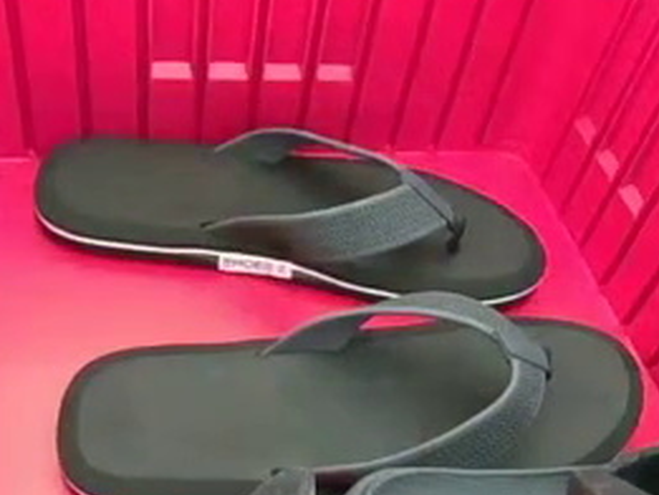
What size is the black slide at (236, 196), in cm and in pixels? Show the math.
Real size ≈ 28.9 cm
Opposite edges: (43, 163), (540, 249)
Size in the image = sqrt((540 - 43)^2 + (249 - 163)^2) = 504 px
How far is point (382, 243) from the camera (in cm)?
42.7
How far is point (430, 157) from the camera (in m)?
0.549
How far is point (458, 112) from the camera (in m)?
0.535
